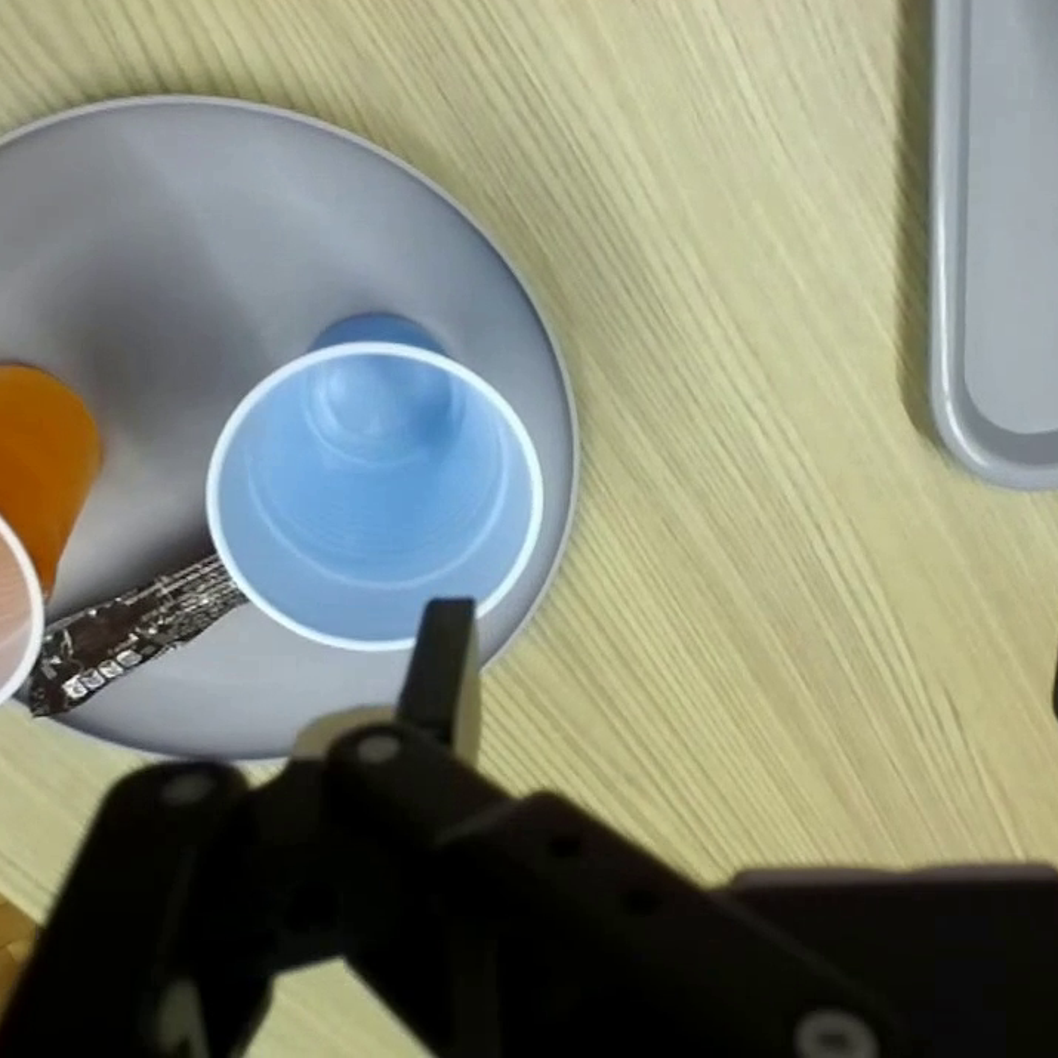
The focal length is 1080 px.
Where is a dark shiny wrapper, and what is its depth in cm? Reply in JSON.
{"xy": [147, 625], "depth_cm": 41.0}
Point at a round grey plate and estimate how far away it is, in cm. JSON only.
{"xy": [142, 170], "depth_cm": 36.5}
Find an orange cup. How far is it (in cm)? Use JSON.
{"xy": [25, 443], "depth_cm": 33.7}
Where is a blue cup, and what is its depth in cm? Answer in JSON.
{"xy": [376, 481], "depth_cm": 40.2}
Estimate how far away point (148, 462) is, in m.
0.411
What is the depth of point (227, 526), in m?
0.301
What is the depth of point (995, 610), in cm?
49.5
